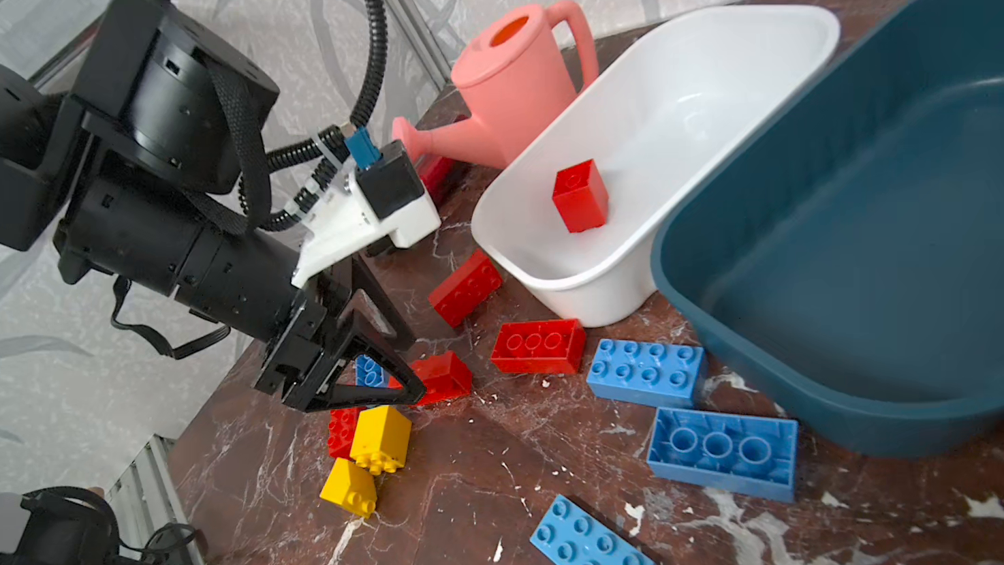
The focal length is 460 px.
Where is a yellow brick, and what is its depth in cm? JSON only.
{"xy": [381, 444], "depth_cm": 35.4}
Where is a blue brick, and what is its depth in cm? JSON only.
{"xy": [599, 560], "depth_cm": 24.5}
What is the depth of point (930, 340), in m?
0.22
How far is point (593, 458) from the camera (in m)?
0.29
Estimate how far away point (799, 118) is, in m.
0.26
